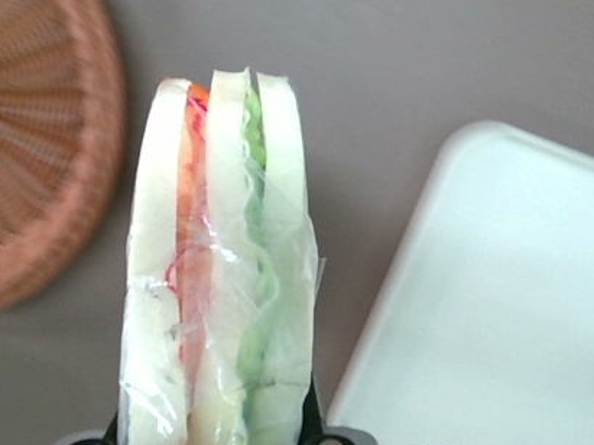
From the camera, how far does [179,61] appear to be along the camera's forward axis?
375mm

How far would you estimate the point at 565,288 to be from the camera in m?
0.397

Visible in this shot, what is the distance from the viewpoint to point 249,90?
0.593ft

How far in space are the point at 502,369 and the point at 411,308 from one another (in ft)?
0.255

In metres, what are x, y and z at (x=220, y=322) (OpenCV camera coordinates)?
(-0.018, 0.023, 0.132)

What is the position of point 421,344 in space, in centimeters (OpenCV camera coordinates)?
(8.7, 8.6, 40.8)

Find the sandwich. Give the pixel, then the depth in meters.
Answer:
(211,315), 0.133 meters

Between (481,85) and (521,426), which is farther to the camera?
(521,426)

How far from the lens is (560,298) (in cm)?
39.8

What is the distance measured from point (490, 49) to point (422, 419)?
0.863ft

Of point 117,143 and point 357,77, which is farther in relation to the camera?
point 357,77

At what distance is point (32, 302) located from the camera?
41.4 cm

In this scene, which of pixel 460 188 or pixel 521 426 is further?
pixel 521 426

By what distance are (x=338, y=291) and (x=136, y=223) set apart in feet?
0.886

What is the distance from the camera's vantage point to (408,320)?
0.404 m

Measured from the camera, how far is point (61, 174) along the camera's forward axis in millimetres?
376

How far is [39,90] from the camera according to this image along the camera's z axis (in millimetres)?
367

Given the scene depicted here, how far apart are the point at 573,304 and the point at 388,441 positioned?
163 millimetres
